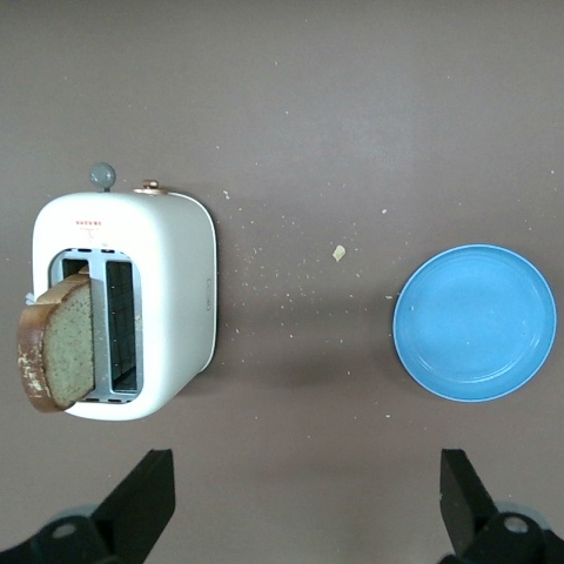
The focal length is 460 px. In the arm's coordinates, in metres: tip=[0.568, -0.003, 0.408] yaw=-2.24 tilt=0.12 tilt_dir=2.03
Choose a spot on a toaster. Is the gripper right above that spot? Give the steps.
Toaster: at (143, 241)
Spot straight below the gripper: (346, 270)
Offset right in the picture ≈ -0.179 m
Offset up in the picture ≈ 0.056 m
Picture right, in the arm's axes = (cos(yaw), sin(yaw)) = (cos(-2.24), sin(-2.24)) = (-0.620, -0.784)
Picture up, in the arm's axes = (-sin(yaw), cos(yaw)) = (0.784, -0.620)
Move = offset right * picture right + offset up * picture up = -0.179 * (-0.620, -0.784) + 0.056 * (0.784, -0.620) = (0.155, 0.106) m
Goal = tip + move = (0.568, -0.003) + (0.155, 0.106) = (0.723, 0.103) m
Distance to move = sqrt(0.155^2 + 0.106^2) = 0.188 m
Lined up (within 0.02 m)? 0.188 >= 0.02, so no
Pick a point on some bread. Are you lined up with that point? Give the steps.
Bread: at (55, 328)
Spot straight below the gripper: (346, 270)
Offset right in the picture ≈ -0.234 m
Offset up in the picture ≈ -0.010 m
Picture right, in the arm's axes = (cos(yaw), sin(yaw)) = (cos(-2.24), sin(-2.24)) = (-0.620, -0.784)
Picture up, in the arm's axes = (-sin(yaw), cos(yaw)) = (0.784, -0.620)
Move = offset right * picture right + offset up * picture up = -0.234 * (-0.620, -0.784) + (-0.010) * (0.784, -0.620) = (0.137, 0.190) m
Goal = tip + move = (0.568, -0.003) + (0.137, 0.190) = (0.705, 0.187) m
Distance to move = sqrt(0.137^2 + 0.190^2) = 0.234 m
Lined up (within 0.02 m)? 0.234 >= 0.02, so no
